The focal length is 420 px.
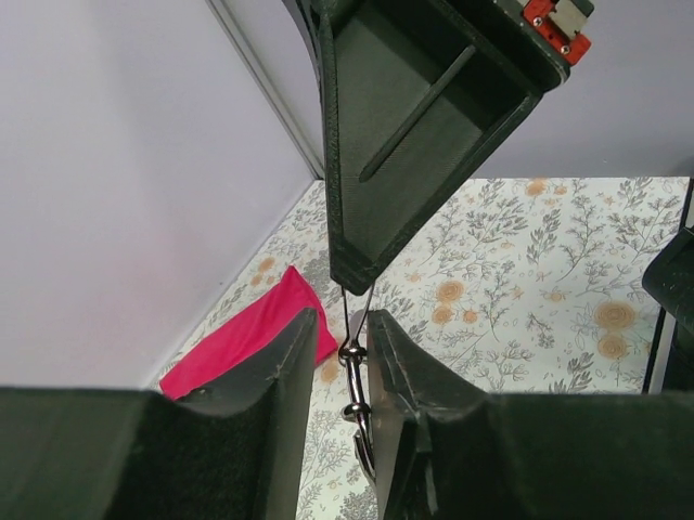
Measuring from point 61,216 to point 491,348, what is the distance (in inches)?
26.10

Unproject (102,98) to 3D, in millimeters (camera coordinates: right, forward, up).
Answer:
(-399, 674, 271)

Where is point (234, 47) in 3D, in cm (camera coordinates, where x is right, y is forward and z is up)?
(-22.9, 83.4, 43.6)

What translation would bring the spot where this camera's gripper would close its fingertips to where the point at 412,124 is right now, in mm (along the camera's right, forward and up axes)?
(22, -24, 61)

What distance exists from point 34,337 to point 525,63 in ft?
2.536

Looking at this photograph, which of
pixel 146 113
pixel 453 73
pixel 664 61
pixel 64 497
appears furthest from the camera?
pixel 146 113

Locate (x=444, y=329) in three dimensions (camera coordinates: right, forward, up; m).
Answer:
(0.125, 0.559, -0.085)

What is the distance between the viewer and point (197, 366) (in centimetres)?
69.1

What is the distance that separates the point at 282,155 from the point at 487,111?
2.889 feet

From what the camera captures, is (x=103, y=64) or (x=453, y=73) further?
(x=103, y=64)

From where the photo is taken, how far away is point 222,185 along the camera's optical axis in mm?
858

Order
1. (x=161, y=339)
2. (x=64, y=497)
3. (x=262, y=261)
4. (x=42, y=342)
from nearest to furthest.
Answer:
(x=64, y=497), (x=42, y=342), (x=161, y=339), (x=262, y=261)

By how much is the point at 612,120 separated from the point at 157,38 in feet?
2.445

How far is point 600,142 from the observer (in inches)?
24.82

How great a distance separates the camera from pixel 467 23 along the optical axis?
0.114 metres

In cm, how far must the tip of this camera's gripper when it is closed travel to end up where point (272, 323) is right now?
57.1

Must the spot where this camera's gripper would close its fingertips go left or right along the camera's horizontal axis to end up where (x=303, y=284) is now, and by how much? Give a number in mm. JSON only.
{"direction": "left", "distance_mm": 77}

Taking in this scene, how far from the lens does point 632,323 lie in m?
0.455

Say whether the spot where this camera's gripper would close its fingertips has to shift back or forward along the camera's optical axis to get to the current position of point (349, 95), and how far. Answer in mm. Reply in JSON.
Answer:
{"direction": "back", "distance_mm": 24}

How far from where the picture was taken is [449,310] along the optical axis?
576mm

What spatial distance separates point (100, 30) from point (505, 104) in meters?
0.765

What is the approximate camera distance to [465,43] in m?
0.117

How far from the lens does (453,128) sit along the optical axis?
129 mm

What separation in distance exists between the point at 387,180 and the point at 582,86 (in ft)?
1.959

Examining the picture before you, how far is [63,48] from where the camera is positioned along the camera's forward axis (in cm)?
62.6

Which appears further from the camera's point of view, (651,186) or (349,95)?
(651,186)

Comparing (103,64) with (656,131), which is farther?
(103,64)
